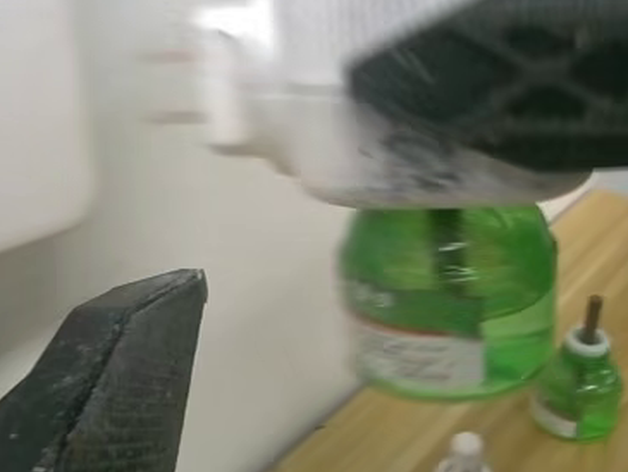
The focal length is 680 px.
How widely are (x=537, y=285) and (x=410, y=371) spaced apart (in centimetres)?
3.0

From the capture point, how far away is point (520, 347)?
13.1cm

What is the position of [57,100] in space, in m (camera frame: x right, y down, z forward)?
(-0.063, -0.033, 0.171)

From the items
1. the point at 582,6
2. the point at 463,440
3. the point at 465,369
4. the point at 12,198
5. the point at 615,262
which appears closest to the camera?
the point at 582,6

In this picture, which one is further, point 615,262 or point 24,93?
point 615,262

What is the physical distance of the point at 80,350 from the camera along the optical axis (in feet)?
0.243

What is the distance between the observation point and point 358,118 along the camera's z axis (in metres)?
0.103

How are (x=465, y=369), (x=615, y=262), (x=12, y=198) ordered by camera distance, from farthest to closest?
(x=615, y=262) > (x=12, y=198) > (x=465, y=369)

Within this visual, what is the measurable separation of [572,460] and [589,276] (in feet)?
0.577

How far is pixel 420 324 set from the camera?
12.8 centimetres

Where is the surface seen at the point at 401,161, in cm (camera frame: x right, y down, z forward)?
(1.3, -1.2, 10.3)

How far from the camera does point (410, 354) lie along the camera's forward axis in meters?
0.132

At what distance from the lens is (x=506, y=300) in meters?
0.126

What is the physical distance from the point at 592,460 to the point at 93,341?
30.4cm

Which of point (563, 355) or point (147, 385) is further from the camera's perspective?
point (563, 355)

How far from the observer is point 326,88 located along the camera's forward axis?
0.341ft

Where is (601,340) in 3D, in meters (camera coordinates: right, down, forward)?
(0.142, 0.052, 0.325)

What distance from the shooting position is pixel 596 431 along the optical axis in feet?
1.072

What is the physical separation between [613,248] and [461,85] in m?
0.449

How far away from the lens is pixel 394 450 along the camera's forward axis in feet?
1.093

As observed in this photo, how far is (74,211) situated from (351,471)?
0.661 feet

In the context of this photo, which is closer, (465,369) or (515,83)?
(515,83)

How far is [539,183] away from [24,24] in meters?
0.123
